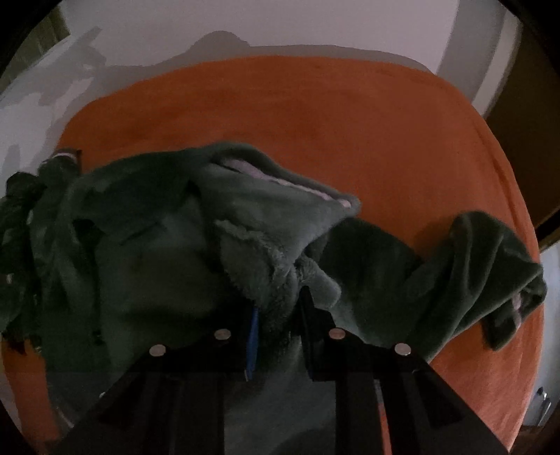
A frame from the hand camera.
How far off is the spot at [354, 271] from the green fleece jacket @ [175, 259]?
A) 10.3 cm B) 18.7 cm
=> B
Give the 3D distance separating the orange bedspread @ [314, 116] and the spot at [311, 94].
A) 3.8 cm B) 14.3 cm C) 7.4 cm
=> C
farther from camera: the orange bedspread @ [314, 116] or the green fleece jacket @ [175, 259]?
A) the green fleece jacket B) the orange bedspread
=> B
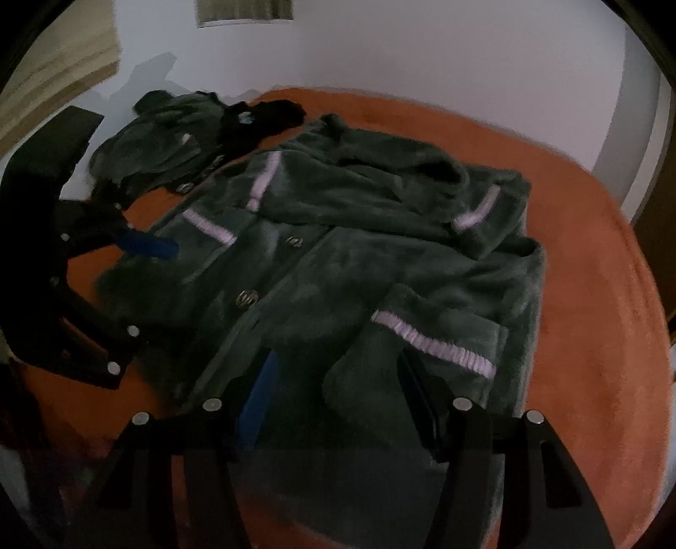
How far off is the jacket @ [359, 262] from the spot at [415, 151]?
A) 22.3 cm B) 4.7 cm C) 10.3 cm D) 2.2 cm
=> A
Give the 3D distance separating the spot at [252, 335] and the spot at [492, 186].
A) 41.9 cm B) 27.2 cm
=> A
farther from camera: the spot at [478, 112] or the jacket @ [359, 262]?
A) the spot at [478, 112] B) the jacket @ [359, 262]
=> A
